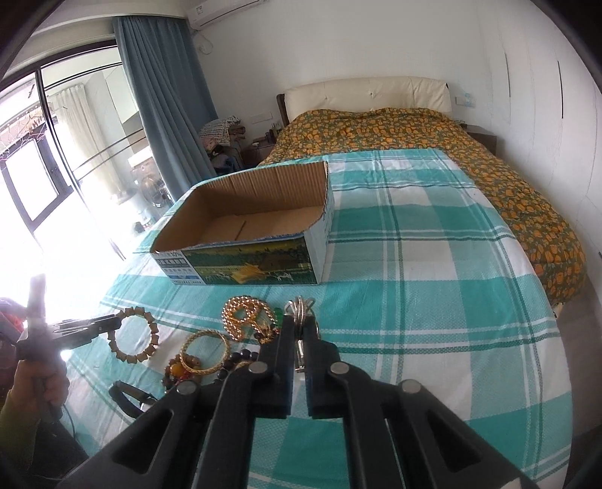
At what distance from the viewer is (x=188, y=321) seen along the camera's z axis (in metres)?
0.311

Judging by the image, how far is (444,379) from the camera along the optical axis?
0.557ft

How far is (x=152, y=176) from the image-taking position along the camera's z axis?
2.085 metres

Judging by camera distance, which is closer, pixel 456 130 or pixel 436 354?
pixel 436 354

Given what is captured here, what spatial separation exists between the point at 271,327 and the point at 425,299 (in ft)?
0.613

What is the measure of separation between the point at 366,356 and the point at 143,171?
9.521 ft

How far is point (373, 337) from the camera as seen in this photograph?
23.0 cm

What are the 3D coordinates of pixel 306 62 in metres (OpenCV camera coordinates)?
(0.096, -1.961, 1.667)

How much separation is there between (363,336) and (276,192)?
315 millimetres

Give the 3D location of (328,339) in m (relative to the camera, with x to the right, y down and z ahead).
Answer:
(0.035, 0.087, 0.243)

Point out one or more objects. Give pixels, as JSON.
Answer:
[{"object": "black cable", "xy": [128, 399]}, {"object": "orange flowered cover", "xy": [489, 169]}, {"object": "silver chain", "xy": [300, 314]}]

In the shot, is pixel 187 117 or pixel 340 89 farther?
pixel 340 89

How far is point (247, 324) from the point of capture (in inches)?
11.07

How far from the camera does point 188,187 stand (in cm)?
169.9

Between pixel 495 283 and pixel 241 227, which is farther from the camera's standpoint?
pixel 241 227

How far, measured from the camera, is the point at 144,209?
7.967ft

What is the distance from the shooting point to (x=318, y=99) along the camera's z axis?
1809 mm

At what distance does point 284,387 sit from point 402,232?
32.3cm
